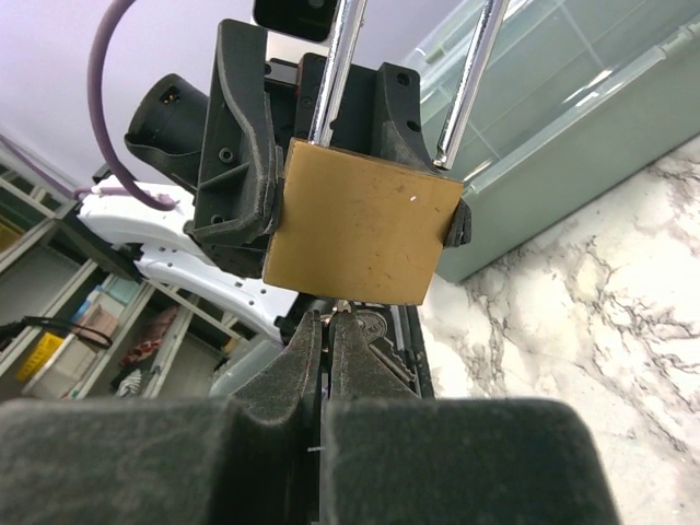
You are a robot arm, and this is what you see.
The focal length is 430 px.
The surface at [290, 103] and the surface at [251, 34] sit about 1.5 inches from each other.
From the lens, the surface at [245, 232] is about 6.1 inches away.
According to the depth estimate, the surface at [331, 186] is 4.9 inches from the camera.
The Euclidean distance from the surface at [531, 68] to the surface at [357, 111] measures 9.3 inches.
